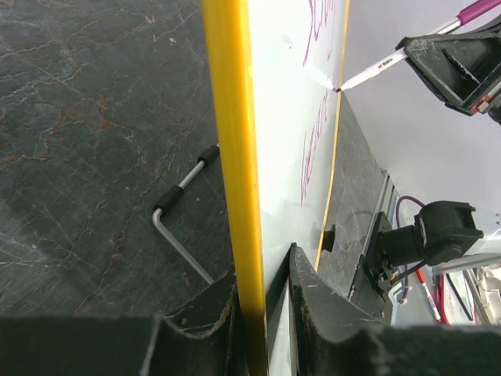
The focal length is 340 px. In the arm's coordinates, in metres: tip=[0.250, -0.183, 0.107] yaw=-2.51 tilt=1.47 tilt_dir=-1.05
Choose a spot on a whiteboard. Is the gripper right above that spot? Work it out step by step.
Whiteboard: pixel (297, 37)
Spot straight below the gripper: (135, 303)
Offset right in the picture ~ -0.051 m (measured in the arm's xy plane; from this camera angle, the point appears right of the landing spot)
Offset up in the picture ~ 0.040 m
Picture right, in the arm's axes = (cos(yaw), sin(yaw)) = (cos(-2.51), sin(-2.51)) = (-0.807, -0.590)
Picture up, in the arm's axes = (-sin(yaw), cos(yaw)) = (0.590, -0.807)
Move = offset right * picture right + offset up * picture up = -0.051 * (-0.807, -0.590) + 0.040 * (0.590, -0.807) = (0.065, -0.002) m
New position = tip + move = (0.250, -0.183) + (0.065, -0.002) = (0.315, -0.185) m
Length of the move = sqrt(0.065**2 + (-0.002)**2) = 0.065 m
Lined up (within 0.02 m)? 0.065 >= 0.02, so no
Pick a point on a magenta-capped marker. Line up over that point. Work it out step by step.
Magenta-capped marker: pixel (472, 15)
Spot straight below the gripper: (135, 303)
Offset right in the picture ~ 0.138 m
Offset up in the picture ~ 0.247 m
Picture right, in the arm's axes = (cos(yaw), sin(yaw)) = (cos(-2.51), sin(-2.51)) = (-0.807, -0.590)
Picture up, in the arm's axes = (-sin(yaw), cos(yaw)) = (0.590, -0.807)
Move = offset right * picture right + offset up * picture up = 0.138 * (-0.807, -0.590) + 0.247 * (0.590, -0.807) = (0.034, -0.281) m
New position = tip + move = (0.250, -0.183) + (0.034, -0.281) = (0.284, -0.464) m
Length of the move = sqrt(0.034**2 + (-0.281)**2) = 0.283 m
Already lined up (within 0.02 m)? 0.283 >= 0.02, so no
